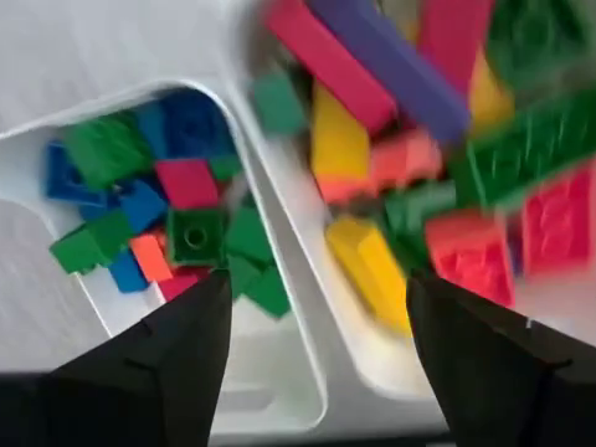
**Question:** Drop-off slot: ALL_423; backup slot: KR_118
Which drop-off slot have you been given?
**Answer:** Slot ALL_423

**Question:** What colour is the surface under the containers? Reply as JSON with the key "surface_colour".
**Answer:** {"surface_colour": "light grey"}

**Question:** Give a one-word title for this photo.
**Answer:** Blocks

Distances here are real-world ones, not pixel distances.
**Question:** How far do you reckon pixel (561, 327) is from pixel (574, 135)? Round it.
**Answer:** Around 9 cm

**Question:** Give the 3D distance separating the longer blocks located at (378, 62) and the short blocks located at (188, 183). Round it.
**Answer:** Around 12 cm

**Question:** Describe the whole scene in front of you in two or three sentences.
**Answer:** Two white containers sit side by side on a light grey surface, seen from above. The left one holds short blocks in green, blue and red, while the right one holds a mix of colourful pieces, many of them longer, in pink, purple, yellow, green and red. Your dark gripper fingers are visible at the bottom of the view.

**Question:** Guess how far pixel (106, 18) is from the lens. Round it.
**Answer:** Around 23 cm

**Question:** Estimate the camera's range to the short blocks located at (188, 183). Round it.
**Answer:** Around 22 cm

